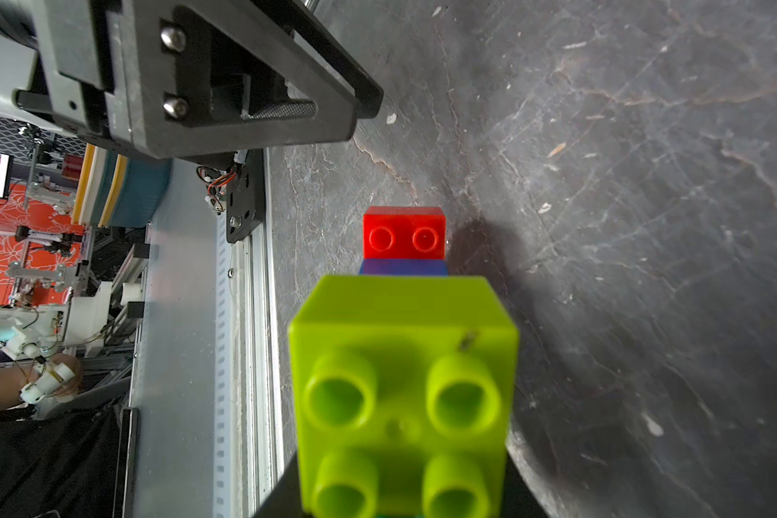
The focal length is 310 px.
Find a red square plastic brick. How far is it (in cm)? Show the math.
Position in the image: (402, 230)
Edges: (363, 232), (444, 233)
Size in pixels = √((444 − 363)² + (233 − 232)²) = 81 px
Real size ≈ 3.1 cm
Depth = focal length × real size ÷ size in pixels = 310 × 3.1 ÷ 81 = 11.9 cm
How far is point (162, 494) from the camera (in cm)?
37.9
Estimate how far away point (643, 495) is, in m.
0.091
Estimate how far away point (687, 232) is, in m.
0.092
